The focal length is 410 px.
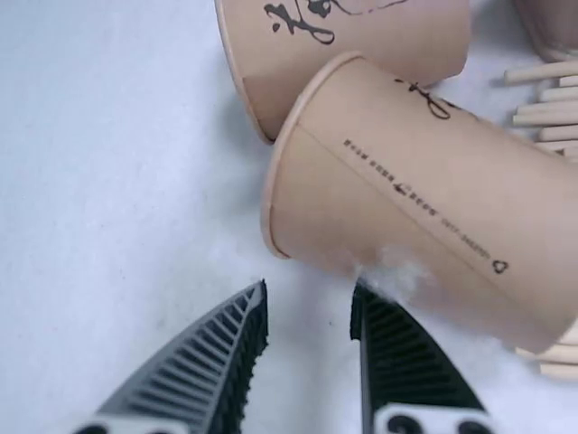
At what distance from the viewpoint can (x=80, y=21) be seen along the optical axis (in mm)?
326

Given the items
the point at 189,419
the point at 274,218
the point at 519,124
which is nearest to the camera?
the point at 189,419

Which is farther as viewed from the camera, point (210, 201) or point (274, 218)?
point (210, 201)

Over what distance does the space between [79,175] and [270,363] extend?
0.18m

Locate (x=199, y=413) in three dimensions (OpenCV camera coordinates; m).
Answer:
(-0.017, 0.038, 0.080)

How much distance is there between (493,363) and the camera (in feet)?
0.45

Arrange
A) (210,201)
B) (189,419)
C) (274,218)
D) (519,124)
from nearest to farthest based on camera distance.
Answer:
(189,419), (274,218), (519,124), (210,201)

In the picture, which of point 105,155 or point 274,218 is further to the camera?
point 105,155

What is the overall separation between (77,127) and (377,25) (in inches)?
8.98

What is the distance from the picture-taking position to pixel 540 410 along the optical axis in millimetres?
128

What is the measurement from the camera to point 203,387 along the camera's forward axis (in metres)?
0.09

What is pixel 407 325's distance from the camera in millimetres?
104

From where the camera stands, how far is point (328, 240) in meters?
0.11

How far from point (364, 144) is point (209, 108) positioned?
15.7 centimetres

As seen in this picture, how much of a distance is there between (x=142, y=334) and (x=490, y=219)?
169mm

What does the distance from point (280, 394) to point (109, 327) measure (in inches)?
3.97

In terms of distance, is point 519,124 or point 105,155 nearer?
point 519,124

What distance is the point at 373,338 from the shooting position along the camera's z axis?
0.329 ft

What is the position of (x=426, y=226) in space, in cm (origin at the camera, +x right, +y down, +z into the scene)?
(3.3, 0.2, 9.7)

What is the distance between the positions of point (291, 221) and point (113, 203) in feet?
0.53

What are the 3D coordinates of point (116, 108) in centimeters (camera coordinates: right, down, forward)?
(-11.2, -7.1, 27.0)

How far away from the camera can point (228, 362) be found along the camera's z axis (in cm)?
9.4

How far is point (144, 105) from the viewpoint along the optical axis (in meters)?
0.26
